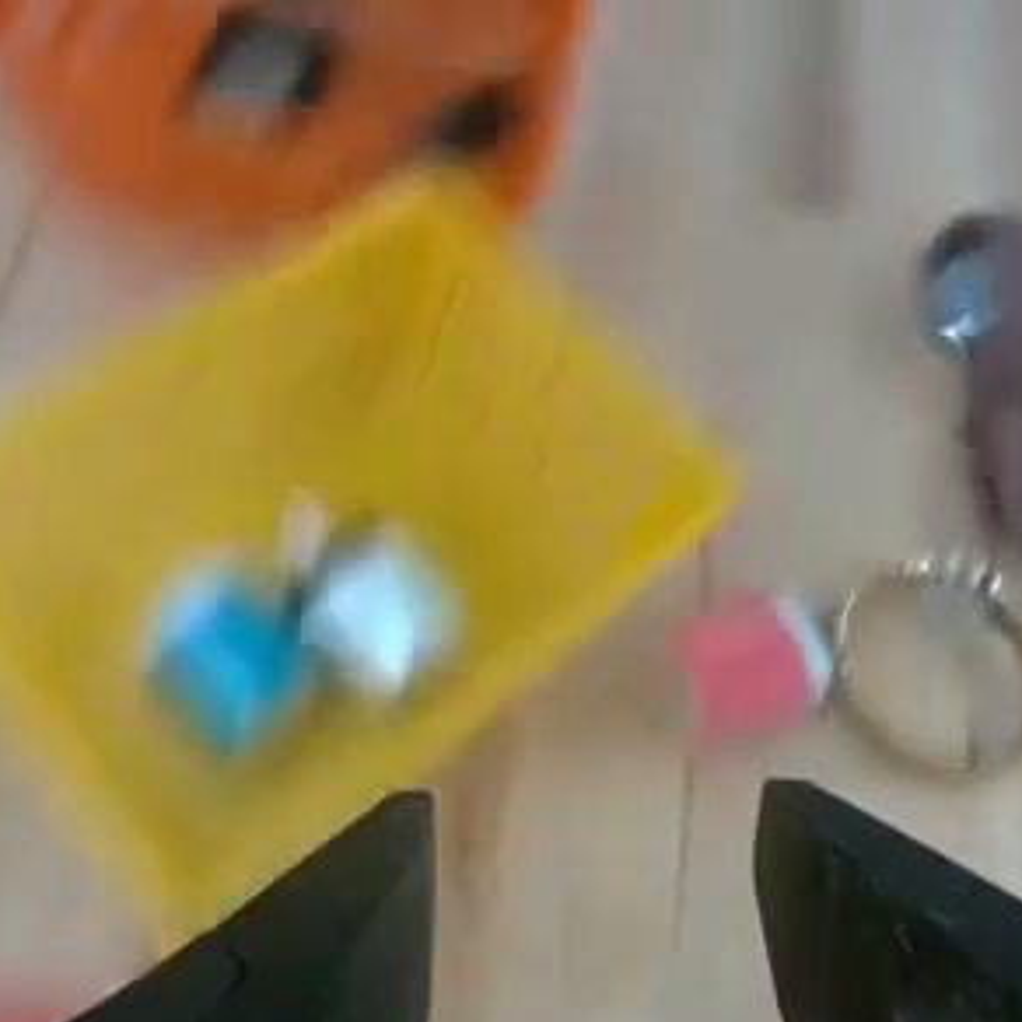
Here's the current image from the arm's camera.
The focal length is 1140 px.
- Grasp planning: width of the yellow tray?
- 15.3cm
